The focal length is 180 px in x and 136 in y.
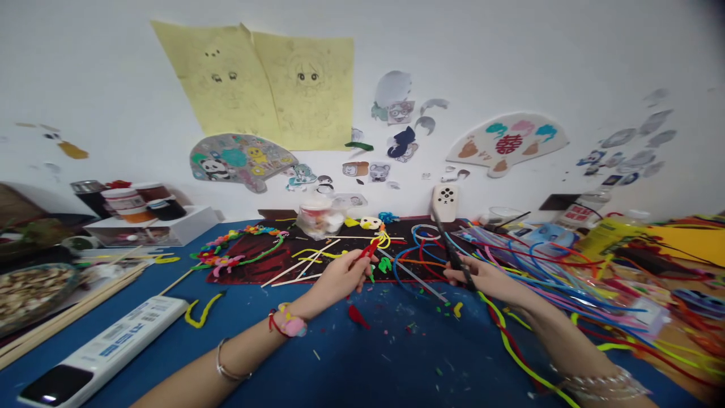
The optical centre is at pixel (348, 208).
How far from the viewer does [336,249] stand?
47.1cm

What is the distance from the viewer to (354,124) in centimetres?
48.1

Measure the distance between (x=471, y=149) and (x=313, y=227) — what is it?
1.795ft

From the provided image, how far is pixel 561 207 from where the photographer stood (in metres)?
0.676

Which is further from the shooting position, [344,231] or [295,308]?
[344,231]

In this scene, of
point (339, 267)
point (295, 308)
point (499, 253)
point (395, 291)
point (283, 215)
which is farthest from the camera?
point (283, 215)

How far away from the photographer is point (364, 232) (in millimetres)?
557

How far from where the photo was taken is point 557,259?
0.463 meters

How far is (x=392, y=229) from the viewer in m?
0.579

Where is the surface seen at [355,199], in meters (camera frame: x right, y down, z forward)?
(0.024, -0.042, 0.629)

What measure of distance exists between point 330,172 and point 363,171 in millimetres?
105

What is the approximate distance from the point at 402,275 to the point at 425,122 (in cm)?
51.6

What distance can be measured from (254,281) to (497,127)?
793mm

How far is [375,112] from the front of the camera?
46.1cm

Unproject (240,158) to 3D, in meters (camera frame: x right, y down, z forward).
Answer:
(-0.323, -0.195, 0.531)

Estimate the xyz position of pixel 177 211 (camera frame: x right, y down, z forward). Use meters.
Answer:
(-0.512, 0.014, 0.535)

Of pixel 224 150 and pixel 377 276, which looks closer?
pixel 377 276

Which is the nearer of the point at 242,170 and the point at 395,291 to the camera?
the point at 395,291

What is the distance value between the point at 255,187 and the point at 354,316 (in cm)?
54.4

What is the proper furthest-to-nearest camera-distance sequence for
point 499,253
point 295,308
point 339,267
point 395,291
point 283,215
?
point 283,215 → point 499,253 → point 395,291 → point 339,267 → point 295,308

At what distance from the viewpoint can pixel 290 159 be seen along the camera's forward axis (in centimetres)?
53.2

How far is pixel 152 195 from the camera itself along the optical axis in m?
0.517

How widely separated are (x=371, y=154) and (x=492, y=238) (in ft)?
1.512
